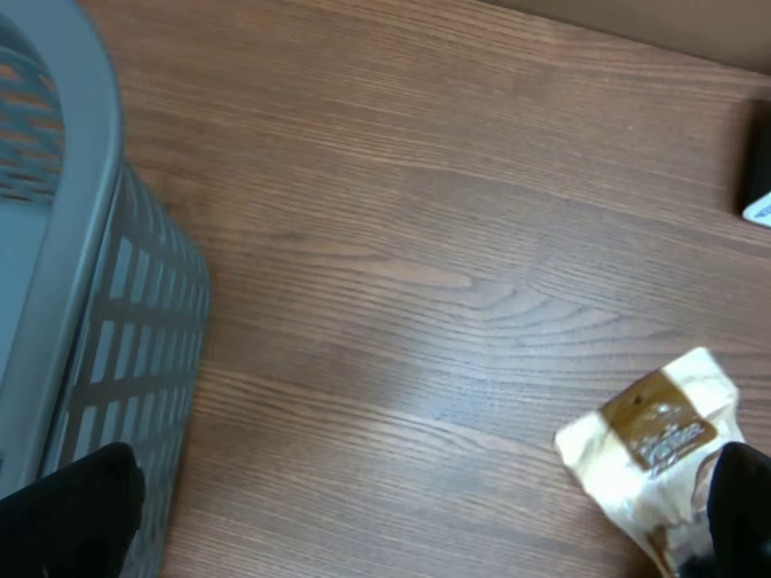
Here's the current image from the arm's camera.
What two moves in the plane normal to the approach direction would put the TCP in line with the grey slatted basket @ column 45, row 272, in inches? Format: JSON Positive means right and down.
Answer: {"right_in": -4.2, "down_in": -0.3}
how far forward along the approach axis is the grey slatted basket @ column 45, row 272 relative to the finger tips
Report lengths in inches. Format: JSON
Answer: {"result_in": 2.8}
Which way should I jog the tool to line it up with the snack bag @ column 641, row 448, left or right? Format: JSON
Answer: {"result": "right"}
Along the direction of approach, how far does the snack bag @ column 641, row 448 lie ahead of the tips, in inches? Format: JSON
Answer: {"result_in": 9.6}
